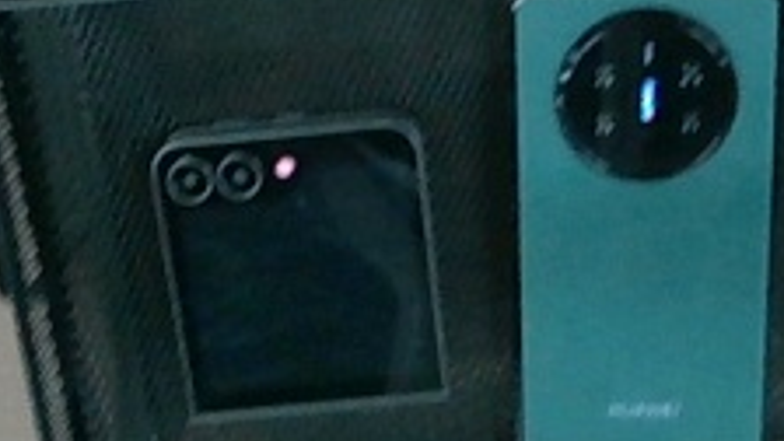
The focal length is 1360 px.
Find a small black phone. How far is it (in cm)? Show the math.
Pixel: (299, 246)
Edges: (169, 277), (430, 251)
Size in the image = √((430 - 169)² + (277 - 251)²) = 262 px
True size ≈ 7.2 cm
Distance = focal length · true size / size in the image = 1360 · 7.2 / 262 = 37.4 cm
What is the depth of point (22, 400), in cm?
53.5
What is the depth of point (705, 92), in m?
0.350
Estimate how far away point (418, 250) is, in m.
0.369
